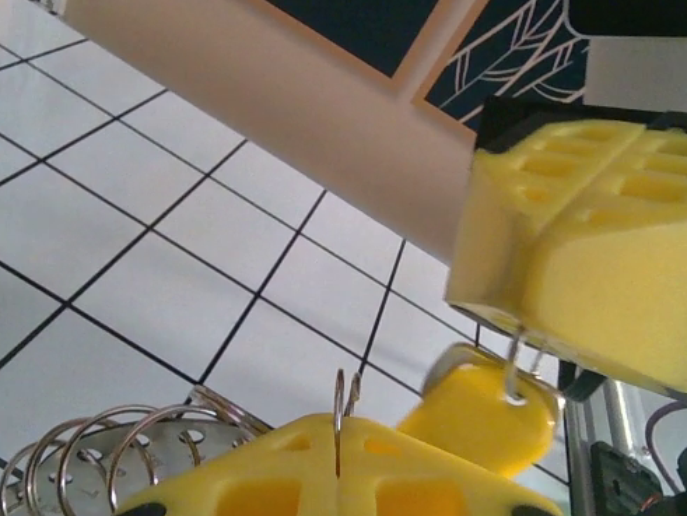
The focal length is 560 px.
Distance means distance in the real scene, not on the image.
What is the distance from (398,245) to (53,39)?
1.341 ft

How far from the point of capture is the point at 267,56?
0.619m

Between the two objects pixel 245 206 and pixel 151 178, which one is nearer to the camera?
pixel 151 178

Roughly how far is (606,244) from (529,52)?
531 millimetres

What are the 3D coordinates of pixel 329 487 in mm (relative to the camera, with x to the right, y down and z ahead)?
(-2, 28, 69)

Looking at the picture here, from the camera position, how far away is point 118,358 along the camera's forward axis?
1.124ft

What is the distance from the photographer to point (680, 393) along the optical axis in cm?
9.8

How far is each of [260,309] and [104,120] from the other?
234mm

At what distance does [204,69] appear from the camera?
643 mm

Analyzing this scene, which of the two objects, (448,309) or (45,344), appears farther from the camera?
(448,309)

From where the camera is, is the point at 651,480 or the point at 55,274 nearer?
the point at 55,274

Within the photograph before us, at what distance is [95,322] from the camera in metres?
0.353

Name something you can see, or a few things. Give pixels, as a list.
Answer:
- thin wire [512, 368]

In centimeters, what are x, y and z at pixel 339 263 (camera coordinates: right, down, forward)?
(-0.4, 0.5, 51.7)

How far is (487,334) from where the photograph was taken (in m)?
0.553

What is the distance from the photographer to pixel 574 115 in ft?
0.462

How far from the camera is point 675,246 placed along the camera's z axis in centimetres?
8.7

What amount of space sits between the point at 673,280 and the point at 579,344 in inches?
0.70
